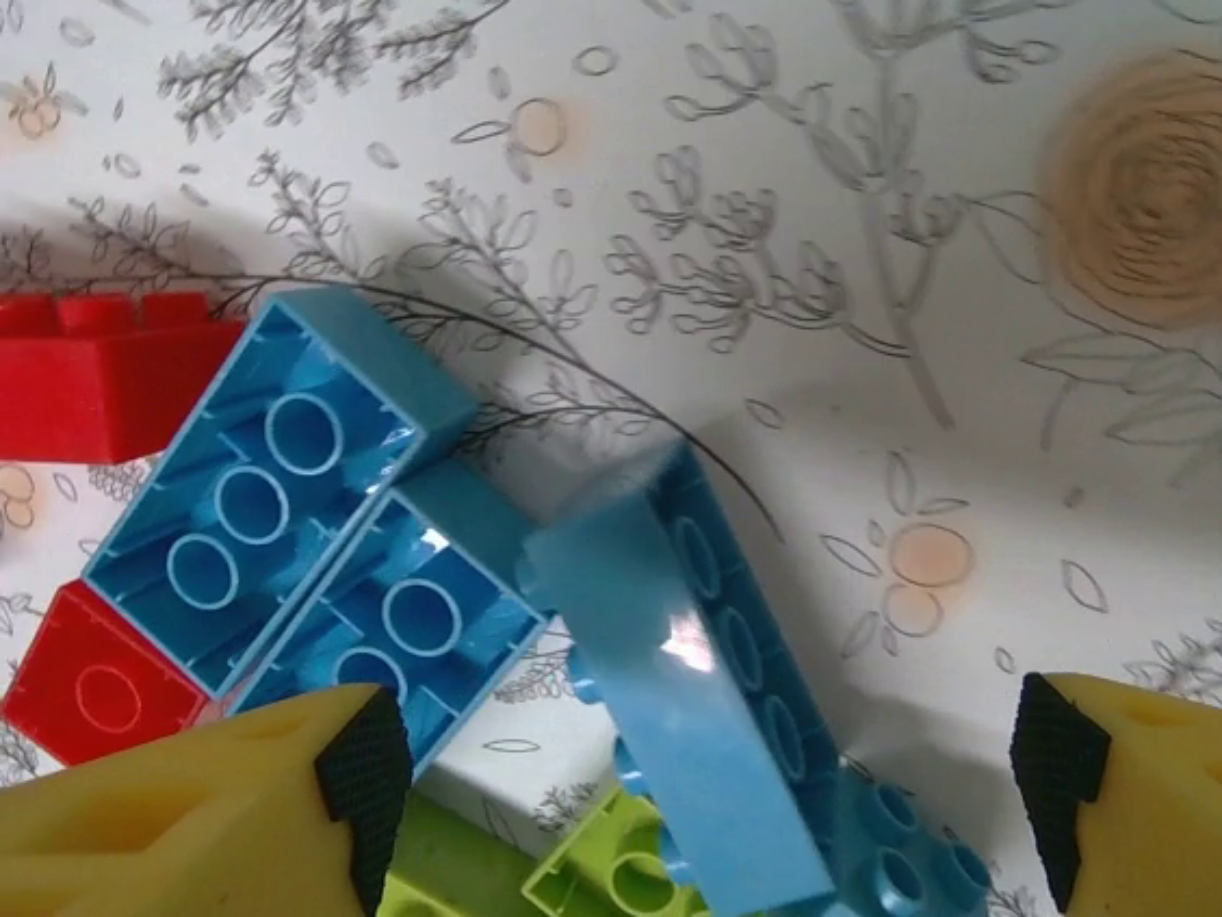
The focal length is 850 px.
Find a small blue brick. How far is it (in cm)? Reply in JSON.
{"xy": [326, 402], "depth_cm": 12.7}
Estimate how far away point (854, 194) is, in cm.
12.9
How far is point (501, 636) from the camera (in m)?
0.14
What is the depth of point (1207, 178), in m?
0.12
